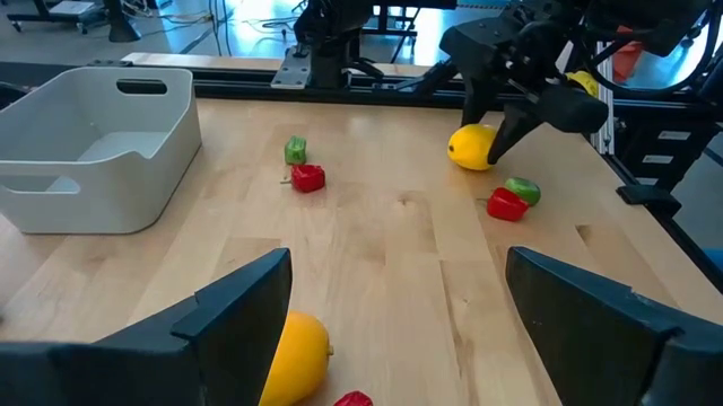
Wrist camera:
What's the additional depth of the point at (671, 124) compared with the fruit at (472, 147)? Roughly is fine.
14 cm
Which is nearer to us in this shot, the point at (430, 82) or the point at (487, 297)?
The point at (487, 297)
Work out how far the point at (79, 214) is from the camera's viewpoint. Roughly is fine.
31 cm
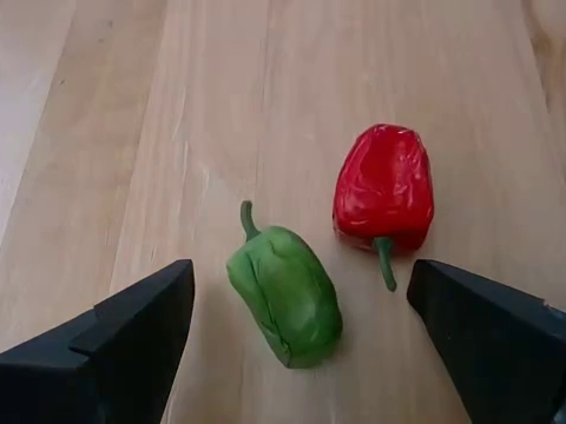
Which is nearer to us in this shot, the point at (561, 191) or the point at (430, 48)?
The point at (561, 191)
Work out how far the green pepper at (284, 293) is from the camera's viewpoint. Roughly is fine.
9 cm
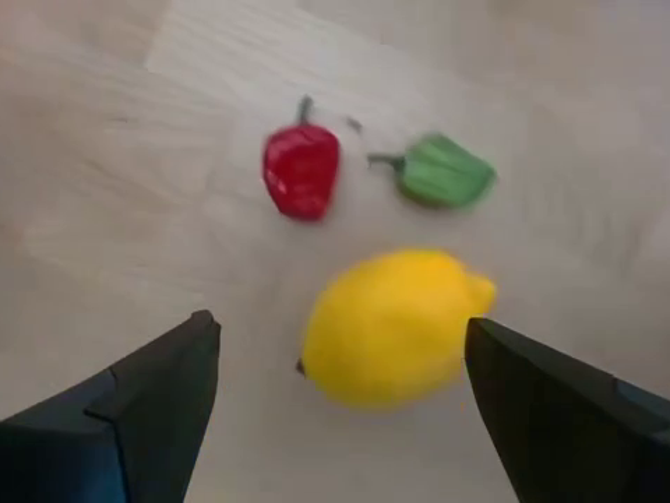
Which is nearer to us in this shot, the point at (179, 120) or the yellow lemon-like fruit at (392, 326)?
The yellow lemon-like fruit at (392, 326)
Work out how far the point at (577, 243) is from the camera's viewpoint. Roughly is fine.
18 cm
